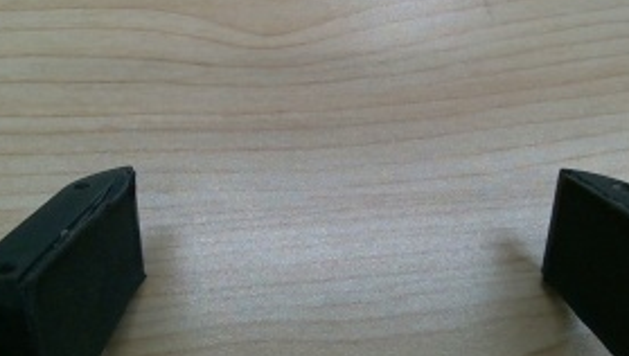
depth of the spot at <447, 55>
Use a full sentence. -> Looking through the camera, the spot at <447, 55> is about 12.9 cm away.
distance camera the spot at <152, 269>
Use a full sentence. -> From the viewpoint of this photo, the spot at <152, 269> is 10.1 cm away.
Distance, the spot at <152, 269> to the spot at <537, 190>? Use a full sentence. -> Taking depth into account, the spot at <152, 269> and the spot at <537, 190> are 8.6 cm apart.
What depth does the camera see the spot at <485, 158> at? Use a full sentence. -> Seen from the camera, the spot at <485, 158> lies at a depth of 11.5 cm.
does the spot at <537, 190> exceed 20 cm in distance from the camera -> no
how far is the spot at <346, 226> from the spot at <447, 55> in real life
Use a full sentence. -> distance from the spot at <447, 55> to the spot at <346, 226> is roughly 5.6 cm
Find the distance between the spot at <346, 226> and the camera. Use a full sentence. -> The spot at <346, 226> sits 10.7 cm from the camera.
Q: distance between the spot at <485, 158> and the spot at <136, 143>? Use a full sentence. -> The 3D distance between the spot at <485, 158> and the spot at <136, 143> comes to 8.2 cm.
